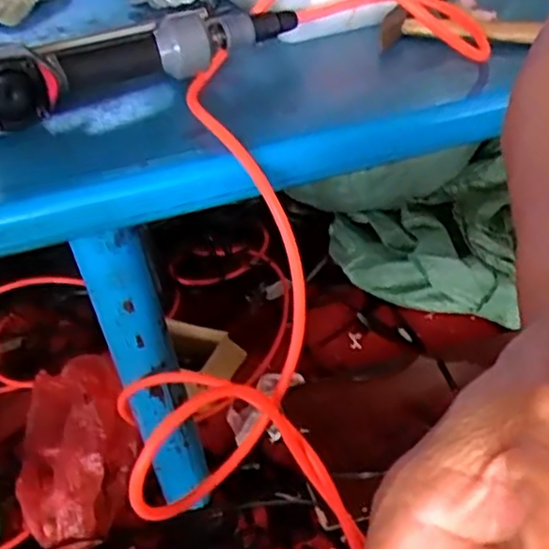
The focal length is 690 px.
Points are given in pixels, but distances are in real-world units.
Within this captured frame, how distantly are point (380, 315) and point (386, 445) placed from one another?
0.745 ft

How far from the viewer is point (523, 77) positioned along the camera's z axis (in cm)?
30.3

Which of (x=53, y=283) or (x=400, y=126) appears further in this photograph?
(x=53, y=283)

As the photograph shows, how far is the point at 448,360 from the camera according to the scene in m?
1.017

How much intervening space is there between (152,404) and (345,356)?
1.324 ft

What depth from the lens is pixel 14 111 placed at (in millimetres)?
516

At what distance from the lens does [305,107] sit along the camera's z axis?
666 millimetres

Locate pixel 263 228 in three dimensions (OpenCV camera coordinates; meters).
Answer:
(-0.019, -0.082, 1.225)

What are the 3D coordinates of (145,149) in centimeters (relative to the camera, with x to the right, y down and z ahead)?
(-9.9, -9.5, 52.4)

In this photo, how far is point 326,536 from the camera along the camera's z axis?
31.34 inches

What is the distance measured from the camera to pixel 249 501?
85.2 centimetres

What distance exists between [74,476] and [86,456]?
26 mm

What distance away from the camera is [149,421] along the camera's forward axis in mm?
720

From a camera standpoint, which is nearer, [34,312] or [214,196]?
[214,196]

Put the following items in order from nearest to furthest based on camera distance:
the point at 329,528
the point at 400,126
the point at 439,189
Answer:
the point at 400,126 < the point at 329,528 < the point at 439,189

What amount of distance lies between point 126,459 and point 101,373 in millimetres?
122

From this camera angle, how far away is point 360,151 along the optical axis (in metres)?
0.519

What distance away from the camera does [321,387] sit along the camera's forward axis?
0.954m

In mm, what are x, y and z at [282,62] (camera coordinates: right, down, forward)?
(8, -200, 646)

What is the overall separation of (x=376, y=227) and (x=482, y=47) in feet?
2.058

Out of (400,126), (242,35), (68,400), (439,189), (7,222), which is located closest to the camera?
(7,222)

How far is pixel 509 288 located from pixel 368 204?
263mm

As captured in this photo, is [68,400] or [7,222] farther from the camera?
[68,400]
